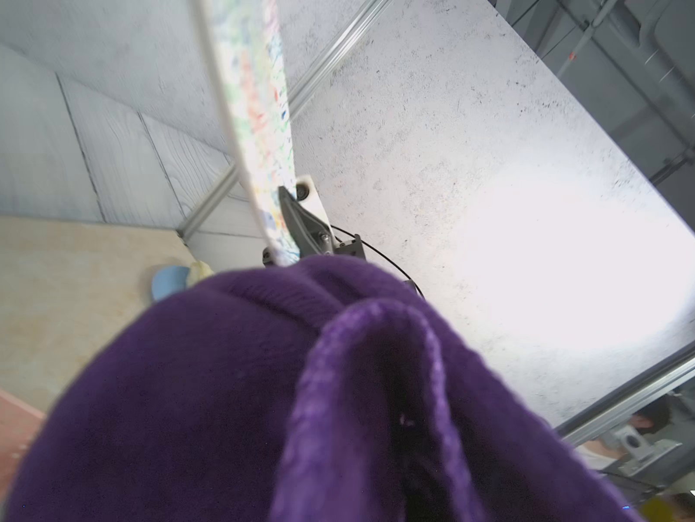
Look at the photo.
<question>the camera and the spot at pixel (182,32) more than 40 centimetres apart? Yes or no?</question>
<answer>yes</answer>
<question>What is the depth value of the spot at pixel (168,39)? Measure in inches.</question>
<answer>Somewhere near 19.8 inches.</answer>
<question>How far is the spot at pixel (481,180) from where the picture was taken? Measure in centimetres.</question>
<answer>Close to 67.7 centimetres.</answer>
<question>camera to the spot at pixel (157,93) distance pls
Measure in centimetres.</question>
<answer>Depth: 55.5 centimetres.</answer>
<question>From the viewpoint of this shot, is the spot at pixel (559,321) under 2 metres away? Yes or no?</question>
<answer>yes</answer>
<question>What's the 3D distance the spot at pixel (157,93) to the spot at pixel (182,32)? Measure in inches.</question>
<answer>About 4.3 inches apart.</answer>
